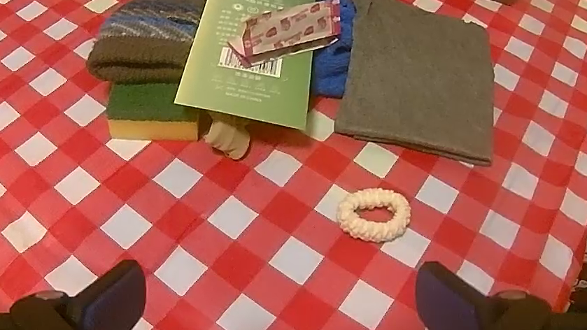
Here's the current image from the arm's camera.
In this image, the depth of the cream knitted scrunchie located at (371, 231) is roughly 0.349 meters.
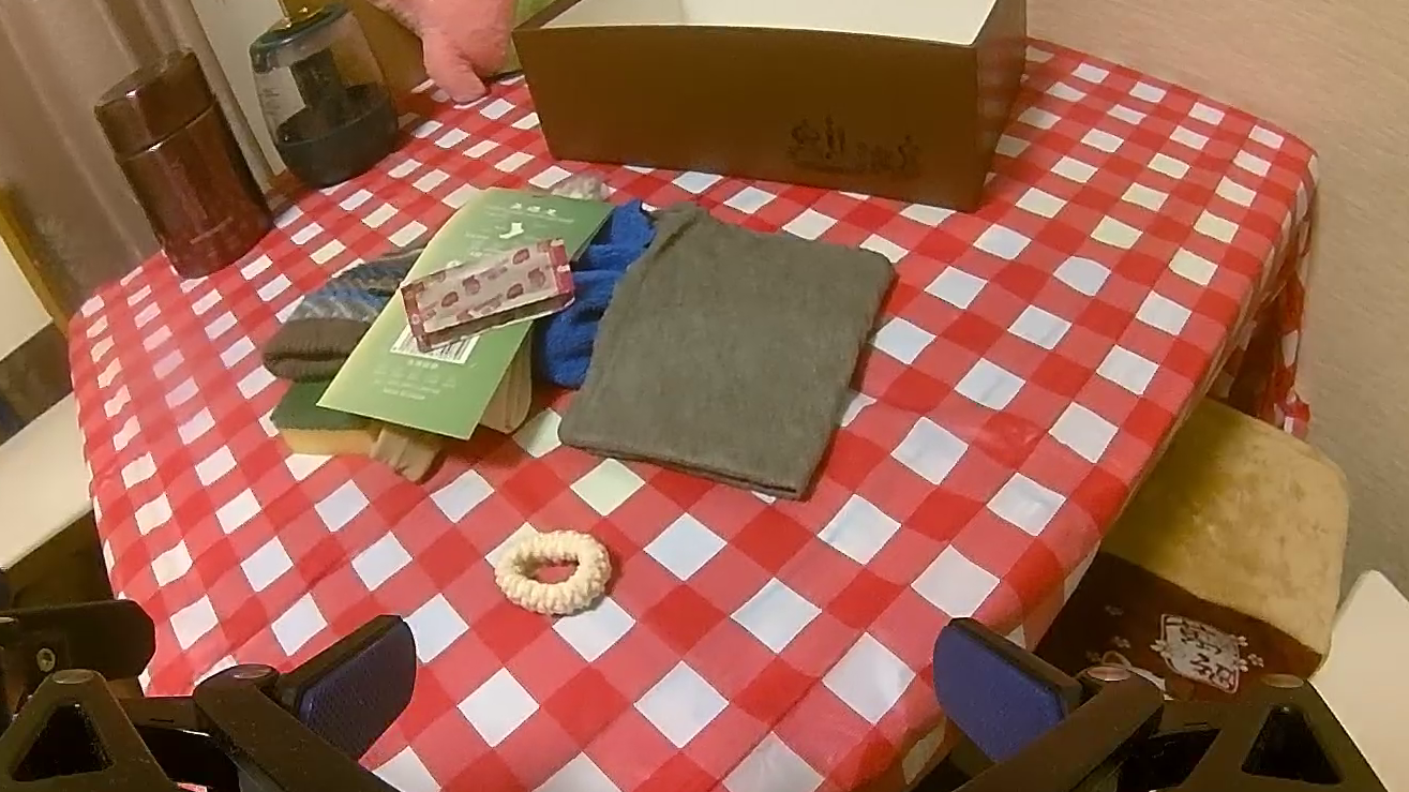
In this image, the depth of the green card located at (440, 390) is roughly 0.395 meters.
